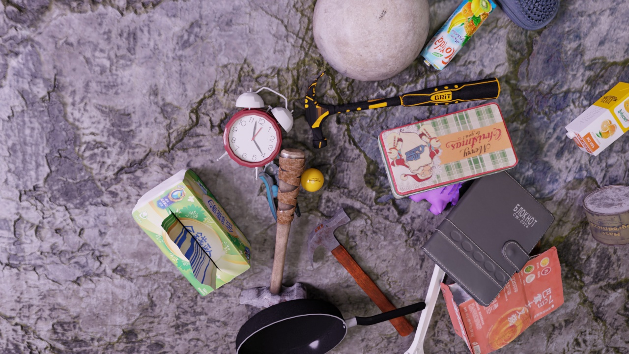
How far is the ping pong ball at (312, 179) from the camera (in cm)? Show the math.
Opposite edges: (312, 168), (312, 191)
Actual span across the line of sight ≈ 4.0 cm
Span in pixels = 191 - 168 = 23 px
Focal length ≈ 450 px
Distance = focal length * actual span / span in pixels = 450 * 4.0 / 23 = 78.3 cm
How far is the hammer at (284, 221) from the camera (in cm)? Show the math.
Opposite edges: (281, 151), (281, 302)
Actual span across the line of sight ≈ 26.0 cm
Span in pixels = 302 - 151 = 151 px
Distance = focal length * actual span / span in pixels = 450 * 26.0 / 151 = 77.5 cm
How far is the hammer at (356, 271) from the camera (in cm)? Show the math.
Opposite edges: (335, 212), (406, 336)
Actual span across the line of sight ≈ 27.0 cm
Span in pixels = sqrt((406 - 335)^2 + (336 - 212)^2) = 143 px
Distance = focal length * actual span / span in pixels = 450 * 27.0 / 143 = 85.0 cm
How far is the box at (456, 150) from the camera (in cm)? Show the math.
Opposite edges: (385, 168), (509, 135)
Actual span across the line of sight ≈ 21.1 cm
Span in pixels = sqrt((509 - 385)^2 + (168 - 135)^2) = 128 px
Distance = focal length * actual span / span in pixels = 450 * 21.1 / 128 = 74.2 cm
